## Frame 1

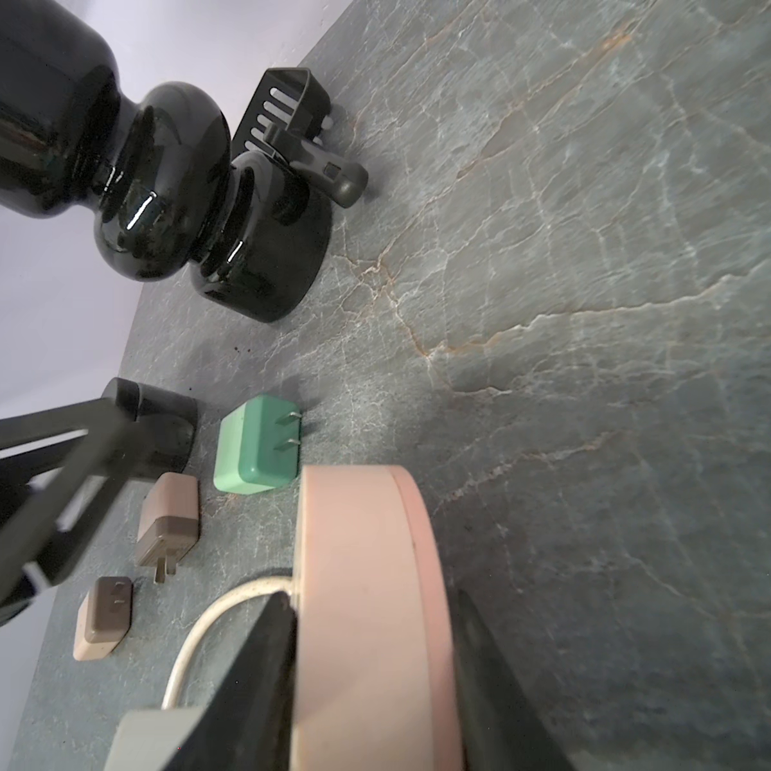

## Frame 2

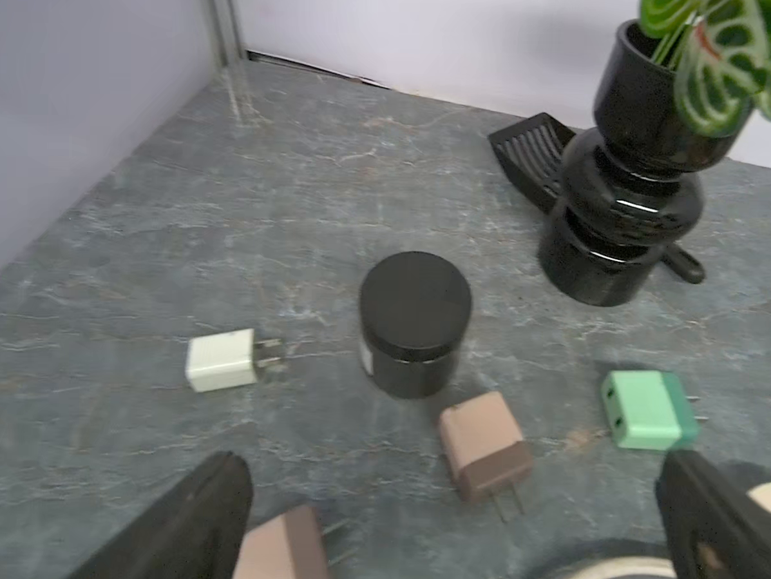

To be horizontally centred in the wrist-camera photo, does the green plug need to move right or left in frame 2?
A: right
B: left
B
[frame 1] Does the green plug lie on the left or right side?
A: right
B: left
B
